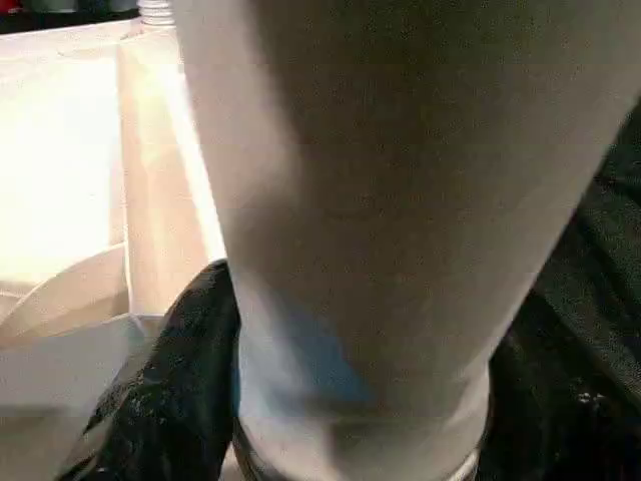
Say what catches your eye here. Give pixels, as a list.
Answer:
- leg (371,200)

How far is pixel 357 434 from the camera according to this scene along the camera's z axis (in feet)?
0.236
